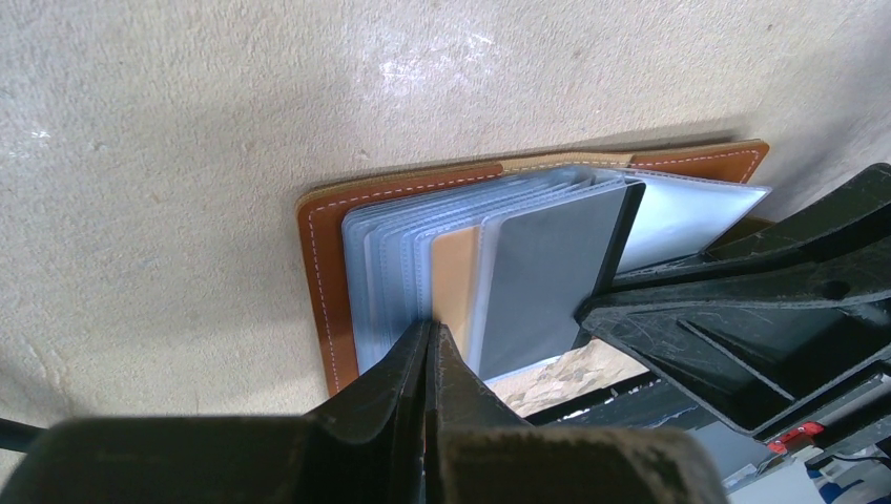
Input: In the approach direction, what's the distance between the fingertips and the brown card holder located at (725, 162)?
Output: 5.1 cm ahead.
Input: Measure the sideways offset of the brown card holder from the jaws.
Output: 10.6 cm to the right, approximately.
